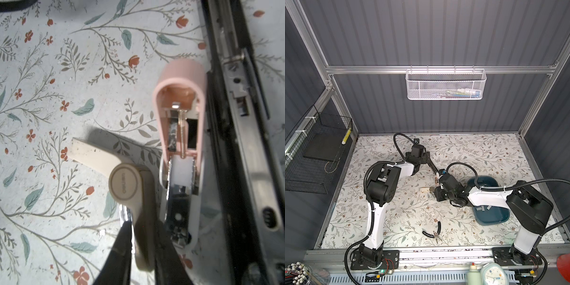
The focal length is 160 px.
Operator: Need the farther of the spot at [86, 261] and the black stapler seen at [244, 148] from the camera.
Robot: The spot at [86, 261] is deeper.
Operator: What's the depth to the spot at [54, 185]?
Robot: 164mm.
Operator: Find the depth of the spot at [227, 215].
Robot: Roughly 104mm from the viewpoint.
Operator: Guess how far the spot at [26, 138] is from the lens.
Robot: The spot at [26, 138] sits about 189mm away.
